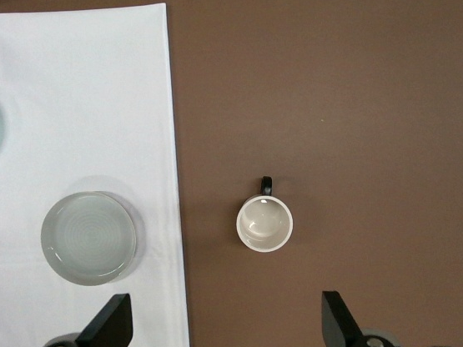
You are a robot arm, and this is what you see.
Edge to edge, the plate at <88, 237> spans 186 millimetres.
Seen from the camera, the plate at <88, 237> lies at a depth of 632 millimetres.
